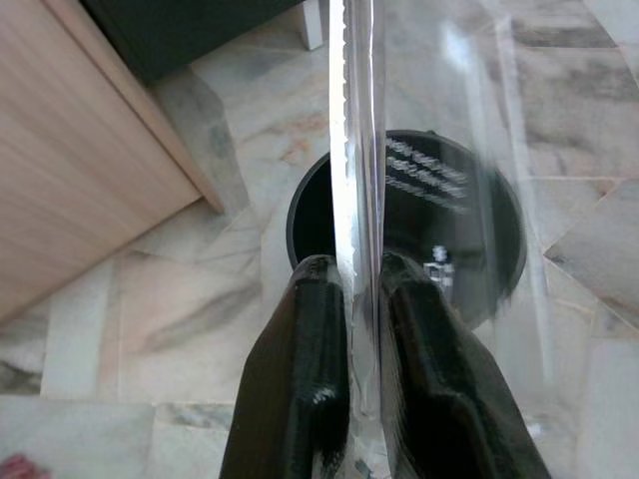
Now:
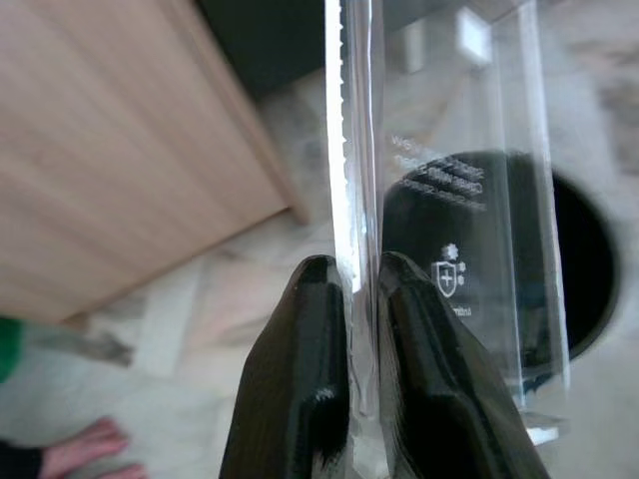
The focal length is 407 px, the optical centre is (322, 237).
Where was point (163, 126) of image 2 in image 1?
[40, 122]
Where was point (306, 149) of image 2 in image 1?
[212, 134]
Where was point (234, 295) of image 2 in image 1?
[152, 298]
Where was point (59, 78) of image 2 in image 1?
out of view
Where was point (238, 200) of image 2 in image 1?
[143, 196]
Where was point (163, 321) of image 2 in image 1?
[73, 337]
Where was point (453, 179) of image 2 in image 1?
moved
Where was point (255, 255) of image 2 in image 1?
[170, 253]
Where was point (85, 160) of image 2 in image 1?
out of view
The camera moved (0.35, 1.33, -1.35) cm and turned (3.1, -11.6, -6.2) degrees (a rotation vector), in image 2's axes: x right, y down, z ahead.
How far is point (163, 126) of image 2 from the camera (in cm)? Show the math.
Match in image 1: (40, 122)
Lens distortion: small
Corrected for the turn = (40, 122) rotated by (-3.1, 11.6, 6.2) degrees = (162, 134)
Shift in y = 134 − 126 = 8 px, too small to triangulate
Estimated depth ≈ 51.4 cm
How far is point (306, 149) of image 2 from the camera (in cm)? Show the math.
Match in image 1: (212, 134)
Lens distortion: small
Corrected for the turn = (212, 134) rotated by (-3.1, 11.6, 6.2) degrees = (308, 153)
Shift in y = 153 − 149 = 4 px, too small to triangulate
Estimated depth ≈ 92.1 cm
